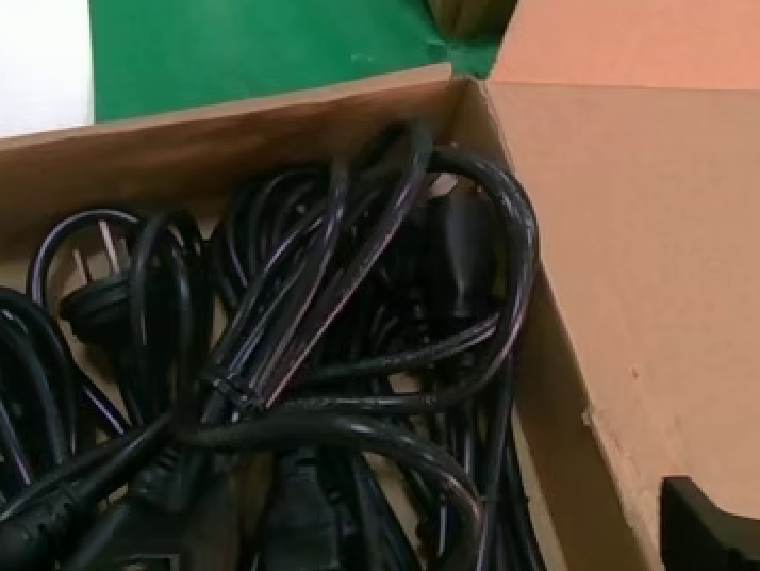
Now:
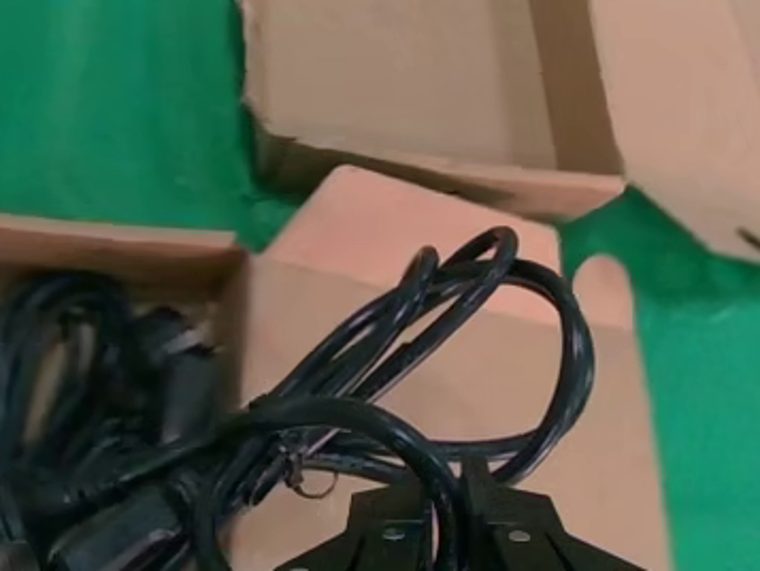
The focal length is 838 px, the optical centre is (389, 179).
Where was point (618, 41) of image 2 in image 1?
out of view
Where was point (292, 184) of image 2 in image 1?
[478, 22]
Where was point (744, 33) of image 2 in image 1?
out of view
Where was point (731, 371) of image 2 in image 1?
out of view
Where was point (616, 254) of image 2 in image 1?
out of view
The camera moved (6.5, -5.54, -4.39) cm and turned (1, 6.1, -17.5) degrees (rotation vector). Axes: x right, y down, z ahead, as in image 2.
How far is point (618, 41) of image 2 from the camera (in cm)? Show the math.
Match in image 1: out of view, so can't triangulate
Estimated depth ≈ 49.5 cm
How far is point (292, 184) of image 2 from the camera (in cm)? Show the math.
Match in image 1: (478, 22)
Lens distortion: small
With the camera's turn undone = (478, 22) rotated by (-1, -6.1, 17.5) degrees = (430, 58)
Shift in x = 430 − 292 = 138 px
Pixels from centre = 430 − 389 = 41 px
Depth = (focal length × move right − pixels from centre × move ahead) ÷ shift = (838 × 6.5 − 41 × (-4.39)) ÷ 138 = (5447 − (-179.99)) ÷ 138 = 5626.99 ÷ 138 = 40.8 cm
